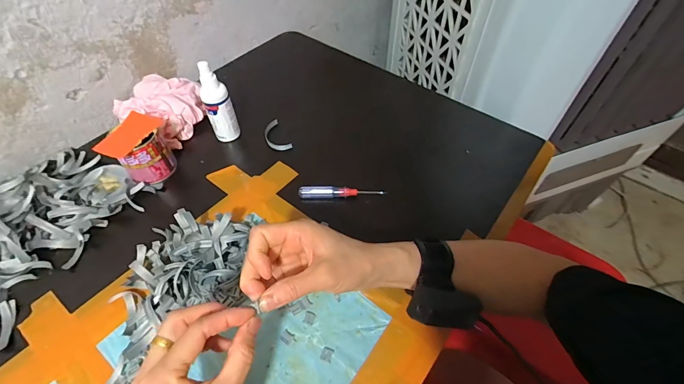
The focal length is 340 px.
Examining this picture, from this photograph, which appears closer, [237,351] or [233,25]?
[237,351]

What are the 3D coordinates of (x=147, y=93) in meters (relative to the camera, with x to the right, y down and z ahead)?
(-0.313, -0.160, 0.543)

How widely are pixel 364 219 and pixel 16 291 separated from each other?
1.404ft

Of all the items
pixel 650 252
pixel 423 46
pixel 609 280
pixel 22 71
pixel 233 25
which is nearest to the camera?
pixel 609 280

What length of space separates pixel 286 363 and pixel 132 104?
44.2 cm

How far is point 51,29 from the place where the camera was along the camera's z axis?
17.53 inches

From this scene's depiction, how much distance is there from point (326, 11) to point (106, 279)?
0.766 metres

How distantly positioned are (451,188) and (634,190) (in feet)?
3.491

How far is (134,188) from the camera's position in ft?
1.556

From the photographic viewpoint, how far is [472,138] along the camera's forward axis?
0.626 meters

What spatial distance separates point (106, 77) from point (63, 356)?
15.70 inches

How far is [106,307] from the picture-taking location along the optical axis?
383 millimetres

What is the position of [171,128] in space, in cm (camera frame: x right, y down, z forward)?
(-26.6, -10.0, 52.5)

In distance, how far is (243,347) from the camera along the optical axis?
25.6cm

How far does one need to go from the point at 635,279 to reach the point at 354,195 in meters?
1.194

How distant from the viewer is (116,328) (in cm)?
37.0

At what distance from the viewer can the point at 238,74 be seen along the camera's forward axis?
0.677m

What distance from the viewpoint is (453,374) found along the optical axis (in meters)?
0.866

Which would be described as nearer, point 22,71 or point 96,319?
point 96,319

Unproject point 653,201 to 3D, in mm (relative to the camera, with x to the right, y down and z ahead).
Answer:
(1176, 36, 1267)

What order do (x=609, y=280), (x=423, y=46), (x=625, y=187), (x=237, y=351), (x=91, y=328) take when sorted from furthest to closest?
(x=625, y=187), (x=423, y=46), (x=91, y=328), (x=609, y=280), (x=237, y=351)

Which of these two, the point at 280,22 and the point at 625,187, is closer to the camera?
the point at 280,22

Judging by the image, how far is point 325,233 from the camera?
313 mm
